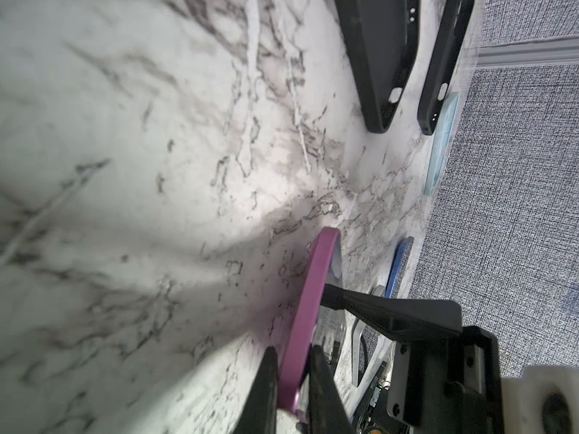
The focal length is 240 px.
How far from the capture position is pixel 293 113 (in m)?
0.096

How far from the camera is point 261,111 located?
0.082 m

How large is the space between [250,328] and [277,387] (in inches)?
1.46

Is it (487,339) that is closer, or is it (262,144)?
(262,144)

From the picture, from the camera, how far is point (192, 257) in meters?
0.073

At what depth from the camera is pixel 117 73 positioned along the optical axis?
0.049 m

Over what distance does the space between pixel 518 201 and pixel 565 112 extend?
0.204 m

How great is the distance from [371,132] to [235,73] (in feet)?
0.370

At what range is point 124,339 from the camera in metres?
0.062

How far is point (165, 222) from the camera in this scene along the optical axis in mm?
64

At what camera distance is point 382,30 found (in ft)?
0.447

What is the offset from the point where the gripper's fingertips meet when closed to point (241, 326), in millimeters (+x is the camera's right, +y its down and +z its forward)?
(-19, -10, 8)

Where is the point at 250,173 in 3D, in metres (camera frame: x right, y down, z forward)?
(-0.013, -0.014, 0.085)

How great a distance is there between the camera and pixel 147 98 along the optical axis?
0.178ft

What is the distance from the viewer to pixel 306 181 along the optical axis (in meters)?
0.115

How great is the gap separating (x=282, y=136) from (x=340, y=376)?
0.265m

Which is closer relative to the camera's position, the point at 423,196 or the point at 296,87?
the point at 296,87

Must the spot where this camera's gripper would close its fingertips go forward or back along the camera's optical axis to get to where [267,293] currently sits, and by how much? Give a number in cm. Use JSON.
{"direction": "forward", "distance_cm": 1.8}

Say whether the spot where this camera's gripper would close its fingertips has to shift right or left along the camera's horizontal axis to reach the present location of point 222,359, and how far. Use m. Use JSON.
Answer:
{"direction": "left", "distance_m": 0.026}

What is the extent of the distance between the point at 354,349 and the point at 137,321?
0.259m

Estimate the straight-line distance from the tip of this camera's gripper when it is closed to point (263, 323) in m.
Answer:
0.024

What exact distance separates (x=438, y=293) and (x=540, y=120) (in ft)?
1.540

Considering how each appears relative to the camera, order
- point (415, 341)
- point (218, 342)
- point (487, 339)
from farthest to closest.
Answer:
point (415, 341) → point (487, 339) → point (218, 342)

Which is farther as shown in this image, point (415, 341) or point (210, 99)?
point (415, 341)

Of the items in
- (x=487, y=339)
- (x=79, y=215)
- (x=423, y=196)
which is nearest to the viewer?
(x=79, y=215)

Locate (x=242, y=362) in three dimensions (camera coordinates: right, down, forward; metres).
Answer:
(-0.021, 0.062, 0.108)

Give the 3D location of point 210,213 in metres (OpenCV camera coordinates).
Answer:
(-0.024, -0.001, 0.075)
